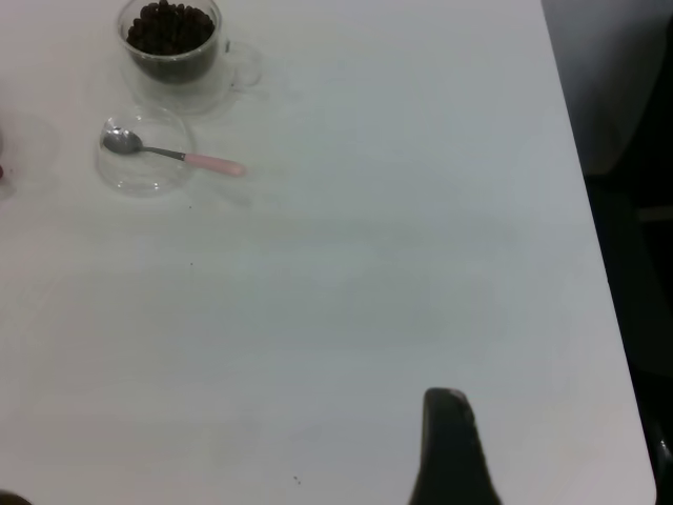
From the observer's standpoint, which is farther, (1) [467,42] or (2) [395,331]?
(1) [467,42]

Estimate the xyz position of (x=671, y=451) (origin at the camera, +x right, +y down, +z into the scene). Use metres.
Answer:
(0.341, 0.194, 0.646)

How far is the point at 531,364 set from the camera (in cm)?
48.0

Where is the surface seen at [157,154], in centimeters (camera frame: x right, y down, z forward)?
(-15.1, -9.1, 55.7)

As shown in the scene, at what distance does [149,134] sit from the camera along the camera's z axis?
0.57m

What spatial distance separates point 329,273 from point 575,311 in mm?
195

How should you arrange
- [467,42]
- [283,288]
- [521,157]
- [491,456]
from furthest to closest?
[467,42], [521,157], [283,288], [491,456]

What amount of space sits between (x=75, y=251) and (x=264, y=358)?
0.17 m

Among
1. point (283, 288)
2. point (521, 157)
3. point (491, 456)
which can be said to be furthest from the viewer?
point (521, 157)

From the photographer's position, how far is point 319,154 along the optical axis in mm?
564

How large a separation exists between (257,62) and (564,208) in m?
0.31

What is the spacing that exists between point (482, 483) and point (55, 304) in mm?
457

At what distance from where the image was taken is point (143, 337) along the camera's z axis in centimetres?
47.7

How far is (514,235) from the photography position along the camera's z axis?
53.4cm

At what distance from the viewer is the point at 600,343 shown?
491 mm

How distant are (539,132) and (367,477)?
34.6cm

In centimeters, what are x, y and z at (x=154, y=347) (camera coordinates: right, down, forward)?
(-13.1, 6.6, 47.4)

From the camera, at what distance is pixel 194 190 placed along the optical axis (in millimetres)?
541

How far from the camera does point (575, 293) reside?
510 mm

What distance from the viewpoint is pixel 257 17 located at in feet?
2.10

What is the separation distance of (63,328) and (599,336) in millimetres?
404

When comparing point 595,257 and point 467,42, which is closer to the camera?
point 595,257

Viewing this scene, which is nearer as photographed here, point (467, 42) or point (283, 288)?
point (283, 288)
